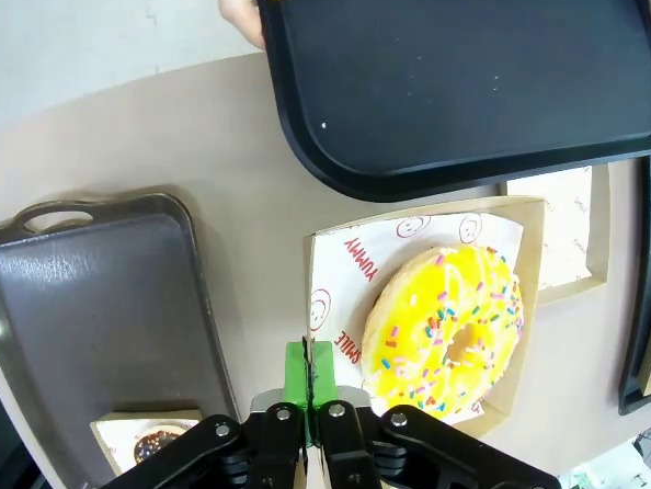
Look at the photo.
(1) closer one? the spot at pixel (9, 82) / the spot at pixel (190, 174)
Format: JSON
Solution: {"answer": "spot at pixel (190, 174)"}
(2) Compute the depth of the spot at pixel (573, 54) in camera coordinates. Use metres. Format: JSON
Solution: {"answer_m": 0.21}
(3) Camera-to-spot at pixel (225, 99) range, in metres? Format: JSON
Solution: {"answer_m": 0.32}
